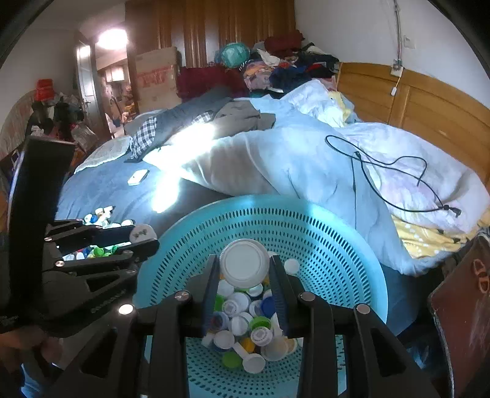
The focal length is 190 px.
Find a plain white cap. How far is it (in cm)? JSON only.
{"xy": [244, 263], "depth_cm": 11.9}
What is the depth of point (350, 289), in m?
0.250
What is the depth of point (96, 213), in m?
0.492
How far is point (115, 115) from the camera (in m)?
2.985
